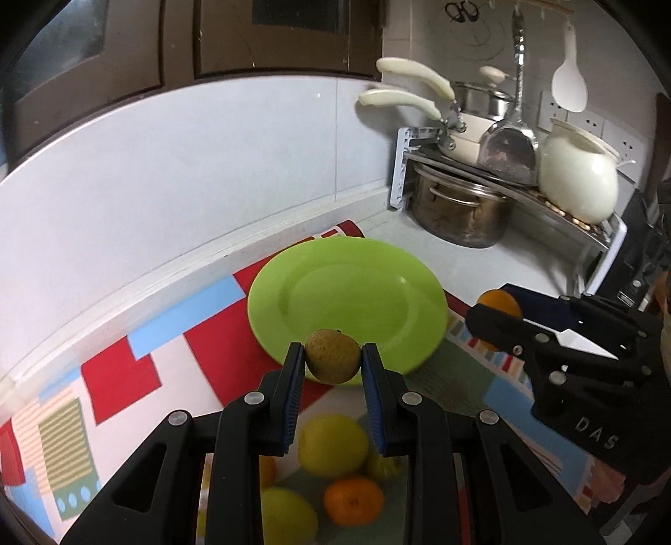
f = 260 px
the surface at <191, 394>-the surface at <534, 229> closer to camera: The surface at <191, 394>
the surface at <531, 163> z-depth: 25.8 cm
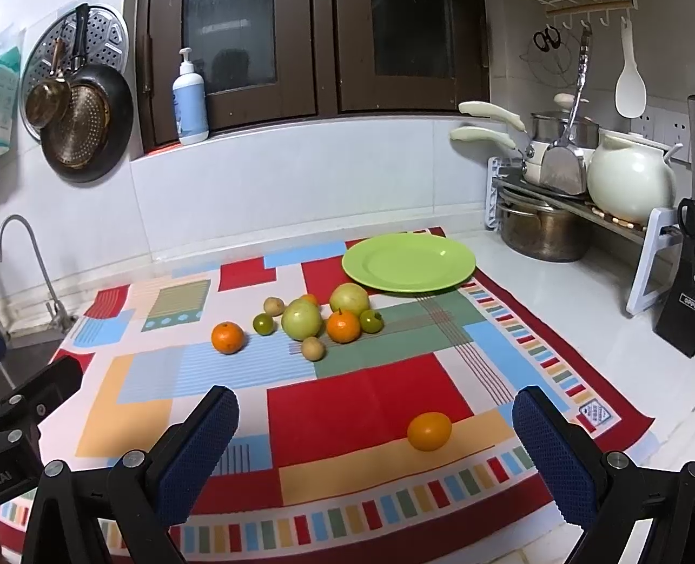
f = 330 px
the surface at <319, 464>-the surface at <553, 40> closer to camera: The surface at <319, 464>
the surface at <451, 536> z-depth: 17.8 cm
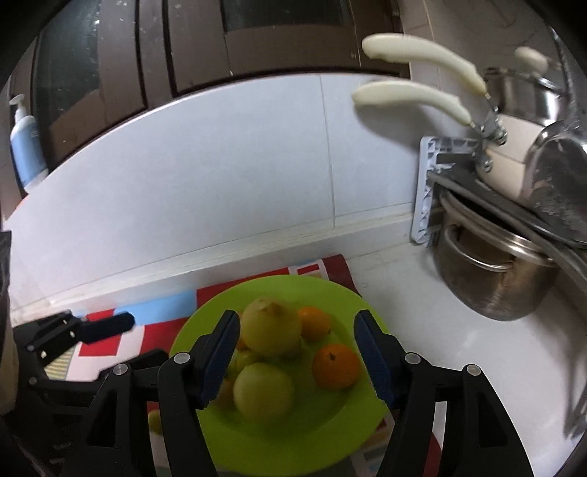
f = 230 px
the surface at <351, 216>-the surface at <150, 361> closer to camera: The surface at <150, 361>
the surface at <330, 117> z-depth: 22.1 cm
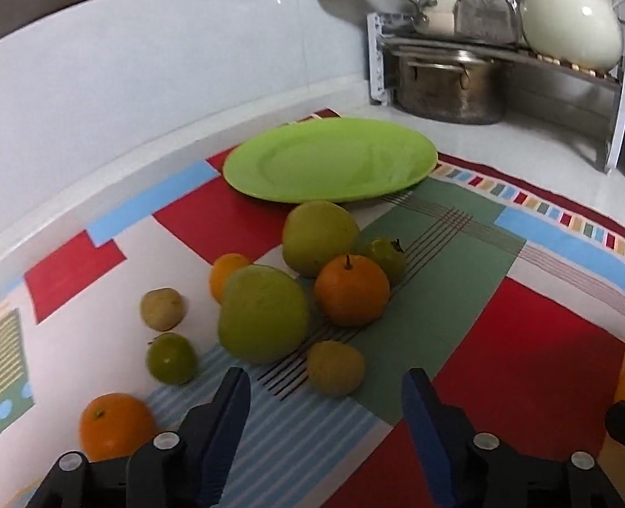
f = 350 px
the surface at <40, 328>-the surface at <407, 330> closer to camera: The surface at <407, 330>
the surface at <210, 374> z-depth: 17.5 cm
